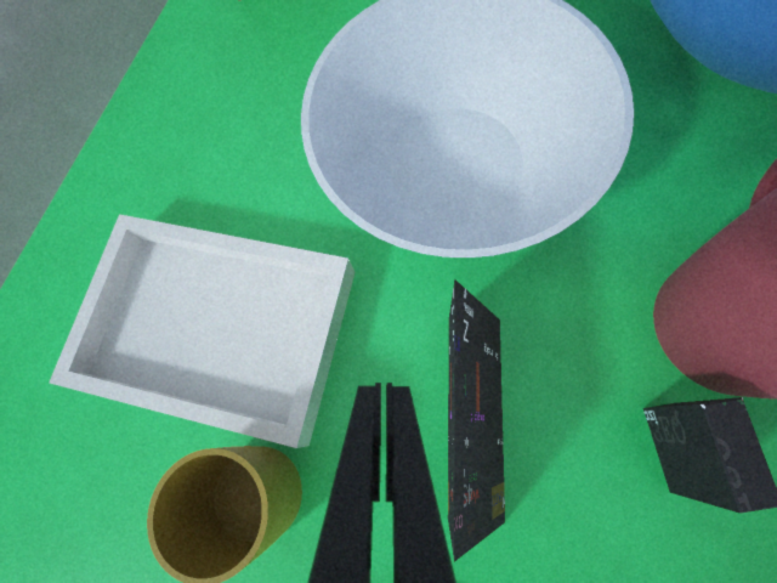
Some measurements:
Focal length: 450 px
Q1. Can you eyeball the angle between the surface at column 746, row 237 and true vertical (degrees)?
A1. Around 1 degree

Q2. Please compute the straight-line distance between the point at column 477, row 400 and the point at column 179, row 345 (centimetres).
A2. Around 18.0 cm

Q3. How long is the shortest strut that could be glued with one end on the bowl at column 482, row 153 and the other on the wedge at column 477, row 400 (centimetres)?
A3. Around 1.6 cm

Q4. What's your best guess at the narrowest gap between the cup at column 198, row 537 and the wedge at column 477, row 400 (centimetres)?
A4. Around 7.8 cm

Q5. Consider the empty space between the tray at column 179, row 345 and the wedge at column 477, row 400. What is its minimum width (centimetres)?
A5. Around 6.3 cm

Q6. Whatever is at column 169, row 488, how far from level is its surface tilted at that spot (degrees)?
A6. Around 89 degrees

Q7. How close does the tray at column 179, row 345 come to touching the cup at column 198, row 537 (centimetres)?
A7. Around 0.5 cm

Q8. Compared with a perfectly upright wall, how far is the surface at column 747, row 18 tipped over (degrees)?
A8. Around 10 degrees

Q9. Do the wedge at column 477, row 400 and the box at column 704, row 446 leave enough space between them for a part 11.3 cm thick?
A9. No

